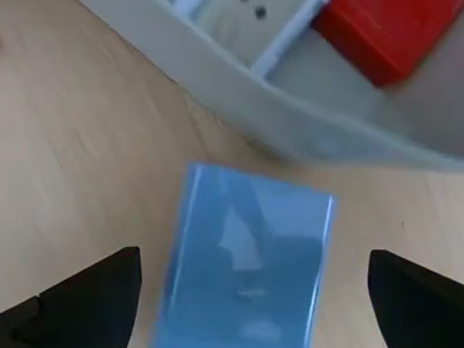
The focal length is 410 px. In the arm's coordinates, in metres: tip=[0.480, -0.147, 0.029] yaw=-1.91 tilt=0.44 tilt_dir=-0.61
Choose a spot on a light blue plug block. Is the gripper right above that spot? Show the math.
Light blue plug block: at (242, 272)
Spot straight below the gripper: (248, 263)
Offset right in the picture ≈ -0.002 m
Offset up in the picture ≈ -0.002 m
Picture right, in the arm's axes = (cos(yaw), sin(yaw)) = (cos(-1.91), sin(-1.91)) = (-0.333, -0.943)
Picture up, in the arm's axes = (-sin(yaw), cos(yaw)) = (0.943, -0.333)
Move = offset right * picture right + offset up * picture up = -0.002 * (-0.333, -0.943) + (-0.002) * (0.943, -0.333) = (-0.001, 0.003) m
Target = tip + move = (0.480, -0.147) + (-0.001, 0.003) = (0.479, -0.144) m
Distance to move = sqrt((-0.001)^2 + 0.003^2) = 0.003 m
Lined up (within 0.02 m)? 0.003 < 0.02, so yes
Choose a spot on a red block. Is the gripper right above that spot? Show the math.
Red block: at (399, 16)
Spot straight below the gripper: (248, 263)
Offset right in the picture ≈ 0.052 m
Offset up in the picture ≈ 0.080 m
Picture right, in the arm's axes = (cos(yaw), sin(yaw)) = (cos(-1.91), sin(-1.91)) = (-0.333, -0.943)
Picture up, in the arm's axes = (-sin(yaw), cos(yaw)) = (0.943, -0.333)
Move = offset right * picture right + offset up * picture up = 0.052 * (-0.333, -0.943) + 0.080 * (0.943, -0.333) = (0.058, -0.076) m
Target = tip + move = (0.480, -0.147) + (0.058, -0.076) = (0.538, -0.223) m
Distance to move = sqrt(0.058^2 + (-0.076)^2) = 0.096 m
Lined up (within 0.02 m)? 0.096 >= 0.02, so no
